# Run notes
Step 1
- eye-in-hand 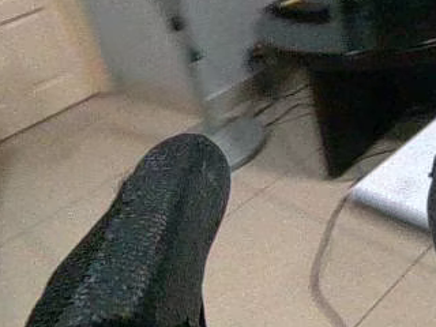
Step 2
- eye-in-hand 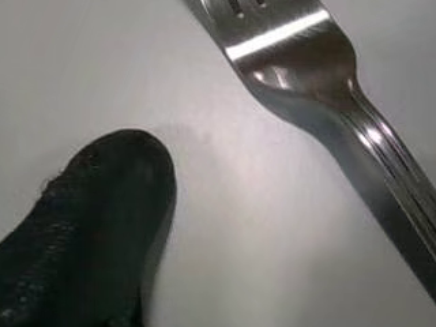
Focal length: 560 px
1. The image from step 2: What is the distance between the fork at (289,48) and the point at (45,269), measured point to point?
Somewhere around 6.1 cm.
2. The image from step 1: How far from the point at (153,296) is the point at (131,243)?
Looks like 0.8 cm.
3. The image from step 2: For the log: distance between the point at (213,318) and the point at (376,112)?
approx 4.9 cm
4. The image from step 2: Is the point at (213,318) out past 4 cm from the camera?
yes
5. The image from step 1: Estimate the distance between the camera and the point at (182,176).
7.9 cm or so.
